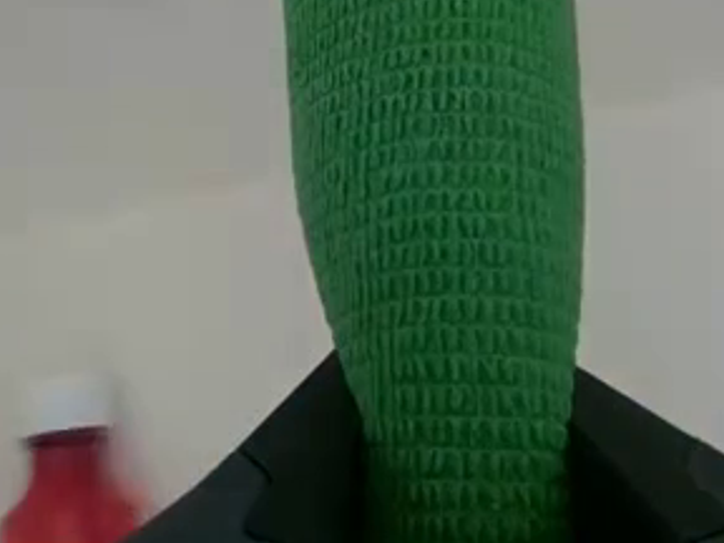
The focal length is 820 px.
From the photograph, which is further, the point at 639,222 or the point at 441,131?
the point at 639,222

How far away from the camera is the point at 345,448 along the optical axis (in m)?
0.077

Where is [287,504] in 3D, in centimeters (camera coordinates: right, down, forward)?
(-0.6, 1.8, 6.6)

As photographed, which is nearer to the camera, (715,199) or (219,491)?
(219,491)

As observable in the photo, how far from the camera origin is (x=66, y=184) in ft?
0.919

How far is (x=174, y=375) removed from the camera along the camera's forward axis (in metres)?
0.264

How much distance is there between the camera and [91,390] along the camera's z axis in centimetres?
25.9

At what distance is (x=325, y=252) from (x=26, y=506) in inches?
7.37

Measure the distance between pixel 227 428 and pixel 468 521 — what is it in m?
0.191

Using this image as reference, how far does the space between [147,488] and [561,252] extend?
205 mm

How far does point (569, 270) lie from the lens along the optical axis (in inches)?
3.40

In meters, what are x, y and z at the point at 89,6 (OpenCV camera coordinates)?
(-0.096, -0.093, 0.280)

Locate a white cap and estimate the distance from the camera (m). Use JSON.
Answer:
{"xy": [69, 405], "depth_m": 0.250}

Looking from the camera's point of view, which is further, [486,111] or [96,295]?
[96,295]

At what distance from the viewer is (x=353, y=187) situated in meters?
0.085

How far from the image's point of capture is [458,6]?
83 mm

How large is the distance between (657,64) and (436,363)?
0.743 feet

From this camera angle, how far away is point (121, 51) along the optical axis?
11.16 inches
